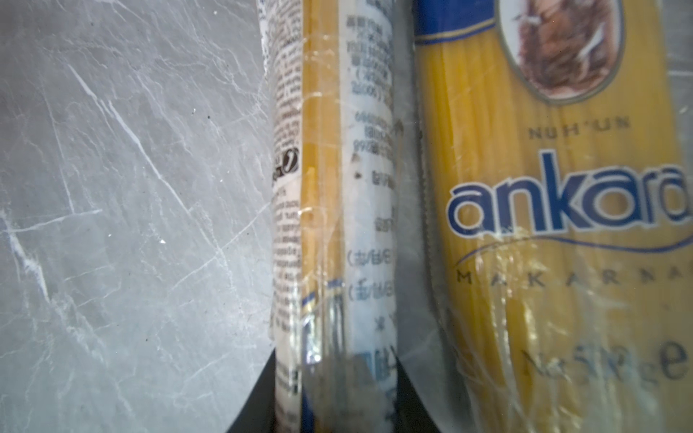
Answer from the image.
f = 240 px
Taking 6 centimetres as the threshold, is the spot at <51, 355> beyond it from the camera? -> Yes
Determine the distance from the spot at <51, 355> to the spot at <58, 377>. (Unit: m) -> My estimate is 0.013 metres.
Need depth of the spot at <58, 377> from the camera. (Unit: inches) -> Approximately 5.7 inches.
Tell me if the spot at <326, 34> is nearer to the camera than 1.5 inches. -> No
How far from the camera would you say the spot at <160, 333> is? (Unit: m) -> Somewhere near 0.133 metres.
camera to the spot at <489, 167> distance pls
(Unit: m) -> About 0.081 metres from the camera.
